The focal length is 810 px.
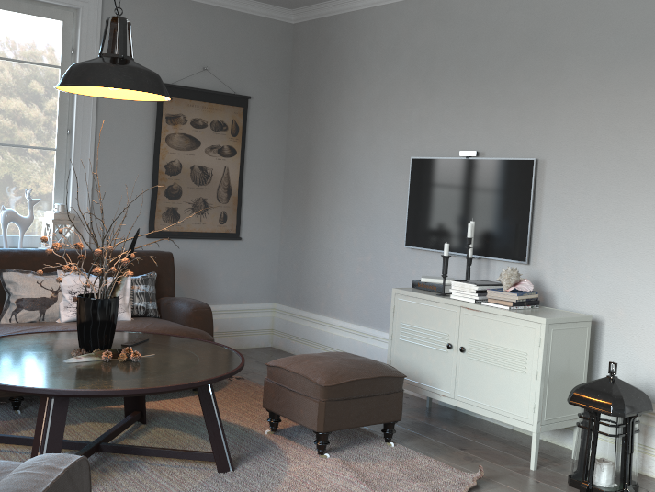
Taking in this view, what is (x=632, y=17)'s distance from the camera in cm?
413

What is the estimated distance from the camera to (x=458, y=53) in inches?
202

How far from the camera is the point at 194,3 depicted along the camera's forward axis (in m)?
6.13

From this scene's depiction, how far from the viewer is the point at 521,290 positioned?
4.23 m

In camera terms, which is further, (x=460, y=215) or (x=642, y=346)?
(x=460, y=215)

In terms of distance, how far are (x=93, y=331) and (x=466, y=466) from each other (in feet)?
6.17

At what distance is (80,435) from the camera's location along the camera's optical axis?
412cm

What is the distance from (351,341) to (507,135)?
1.97 m

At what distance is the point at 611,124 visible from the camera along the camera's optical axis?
4226 millimetres

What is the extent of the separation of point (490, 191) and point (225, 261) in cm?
246

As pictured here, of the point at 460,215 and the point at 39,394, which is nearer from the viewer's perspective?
the point at 39,394

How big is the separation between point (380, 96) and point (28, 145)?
2.42m

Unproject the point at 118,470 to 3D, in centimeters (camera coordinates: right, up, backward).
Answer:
(-92, -98, -366)

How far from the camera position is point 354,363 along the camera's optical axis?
4.15 meters

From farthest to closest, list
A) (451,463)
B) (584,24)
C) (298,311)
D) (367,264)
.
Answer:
(298,311)
(367,264)
(584,24)
(451,463)

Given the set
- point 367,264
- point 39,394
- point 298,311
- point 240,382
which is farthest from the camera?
point 298,311

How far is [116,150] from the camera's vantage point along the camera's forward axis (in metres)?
5.89

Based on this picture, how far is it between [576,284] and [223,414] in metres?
2.09

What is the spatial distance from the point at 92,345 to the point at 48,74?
8.66 ft

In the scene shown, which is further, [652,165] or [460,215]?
[460,215]

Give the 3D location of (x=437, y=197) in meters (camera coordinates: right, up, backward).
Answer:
(0.71, 0.31, -5.22)

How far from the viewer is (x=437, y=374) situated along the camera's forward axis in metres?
4.52

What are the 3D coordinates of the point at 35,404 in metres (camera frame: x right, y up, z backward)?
(-1.62, -0.88, -4.65)
